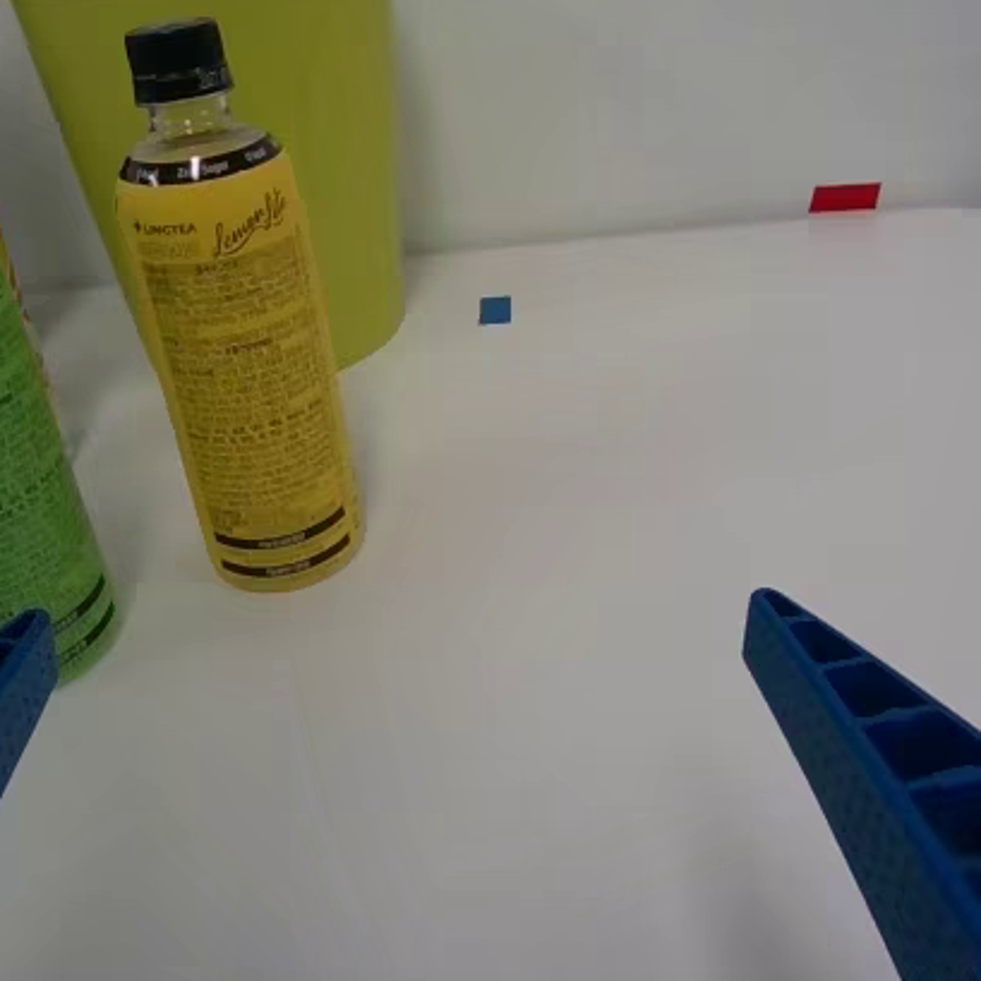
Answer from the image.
- Measuring x from the photo's centre, increasing to the right, is the yellow bottle at (238,353)'s horizontal error negative or positive?
= negative
- Starting at the middle of the photo, does the path to the light green bin at (313,89) head towards or away from the left border?
= towards
- Someone sharing the camera's viewpoint is told to glance toward the light green bin at (313,89). With 12 o'clock straight ahead, should they glance nearer 3 o'clock or 9 o'clock?
= 9 o'clock
